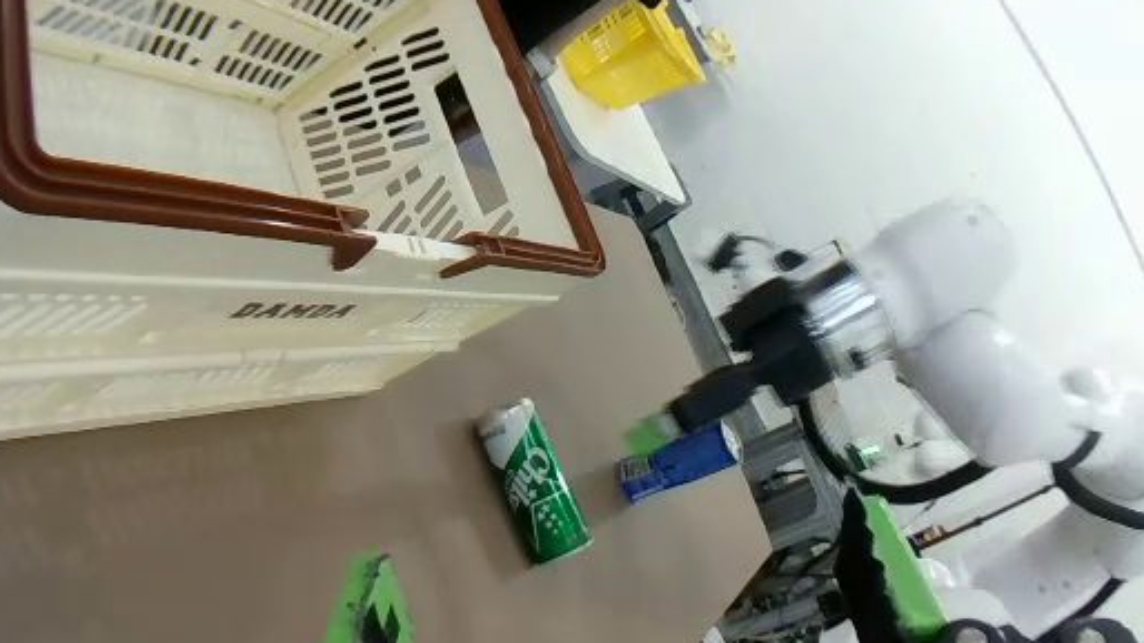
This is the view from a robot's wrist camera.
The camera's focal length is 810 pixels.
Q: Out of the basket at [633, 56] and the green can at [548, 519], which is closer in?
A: the green can
